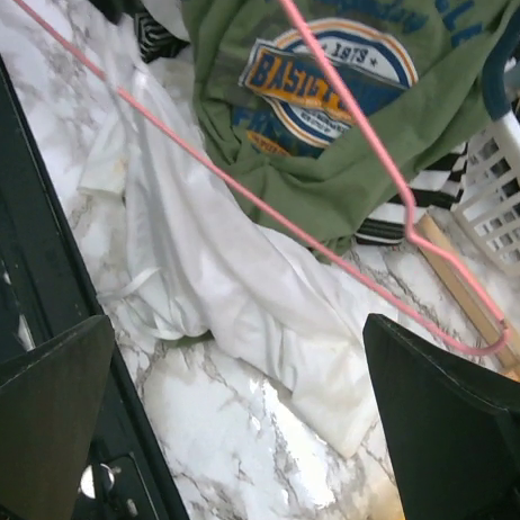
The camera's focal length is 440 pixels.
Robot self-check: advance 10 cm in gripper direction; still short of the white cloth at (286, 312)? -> yep
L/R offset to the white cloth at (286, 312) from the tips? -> right 3.7 cm
